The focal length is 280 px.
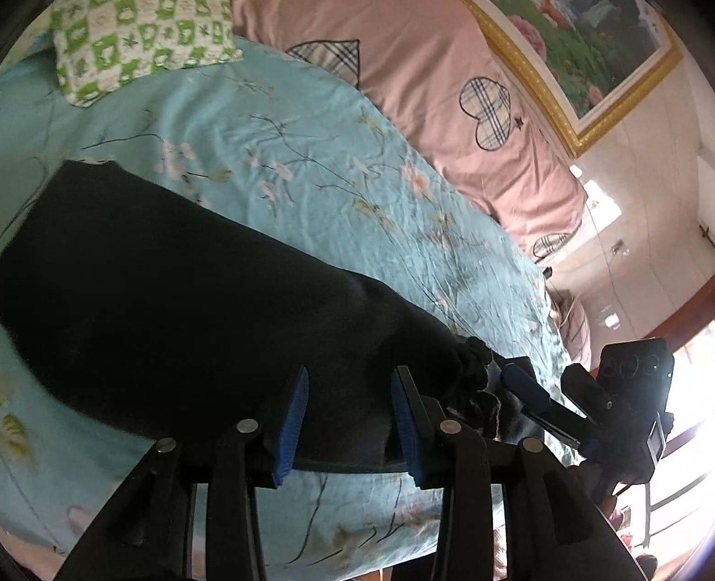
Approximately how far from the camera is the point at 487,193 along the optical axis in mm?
689

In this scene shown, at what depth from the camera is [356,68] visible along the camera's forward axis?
451 millimetres

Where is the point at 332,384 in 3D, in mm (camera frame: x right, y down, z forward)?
(-15, 58, 167)

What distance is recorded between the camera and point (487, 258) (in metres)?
0.548

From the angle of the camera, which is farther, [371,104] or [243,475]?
[371,104]

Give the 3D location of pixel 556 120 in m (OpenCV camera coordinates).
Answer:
(0.692, -0.595, 0.659)

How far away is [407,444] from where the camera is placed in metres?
0.081

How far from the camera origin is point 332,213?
0.304 meters

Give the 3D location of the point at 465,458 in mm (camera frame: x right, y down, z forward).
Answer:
(29, 44, 61)

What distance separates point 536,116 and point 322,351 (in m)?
0.984

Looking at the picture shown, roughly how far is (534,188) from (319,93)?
669 mm

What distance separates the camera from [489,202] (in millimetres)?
706

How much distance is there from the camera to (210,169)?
0.717 feet

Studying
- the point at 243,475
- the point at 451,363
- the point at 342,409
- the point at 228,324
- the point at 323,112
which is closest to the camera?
the point at 243,475

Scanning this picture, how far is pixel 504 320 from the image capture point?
455 mm

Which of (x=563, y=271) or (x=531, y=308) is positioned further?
(x=563, y=271)

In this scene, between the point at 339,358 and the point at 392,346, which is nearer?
the point at 339,358

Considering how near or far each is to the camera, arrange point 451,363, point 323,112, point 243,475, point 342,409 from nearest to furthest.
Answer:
point 243,475, point 342,409, point 451,363, point 323,112

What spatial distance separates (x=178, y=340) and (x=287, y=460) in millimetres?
81

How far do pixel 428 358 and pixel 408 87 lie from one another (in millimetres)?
551

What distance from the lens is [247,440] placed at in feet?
0.223

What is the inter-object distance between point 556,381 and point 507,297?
0.794ft

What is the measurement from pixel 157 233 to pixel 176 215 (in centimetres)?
1.8
